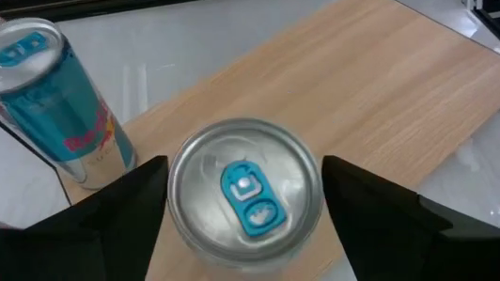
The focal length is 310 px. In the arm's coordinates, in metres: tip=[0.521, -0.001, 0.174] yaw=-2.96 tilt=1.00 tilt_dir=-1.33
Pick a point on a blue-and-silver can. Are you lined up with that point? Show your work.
Blue-and-silver can: at (44, 94)
Where the gripper would land if lowered vertically: (243, 167)
Error right in the picture ≈ -0.094 m
Error up in the picture ≈ 0.046 m
Picture right, in the arm's axes = (cos(yaw), sin(yaw)) = (cos(-2.96), sin(-2.96)) = (-0.984, -0.181)
Picture up, in the arm's axes = (-sin(yaw), cos(yaw)) = (0.181, -0.984)
Move = error right × picture right + error up × picture up = -0.094 × (-0.984, -0.181) + 0.046 × (0.181, -0.984) = (0.101, -0.028) m
New position = tip + move = (0.521, -0.001) + (0.101, -0.028) = (0.622, -0.029) m
Length of the move = √(0.101² + (-0.028)²) = 0.105 m
Lined up (within 0.02 m)? 0.105 ≥ 0.02, so no
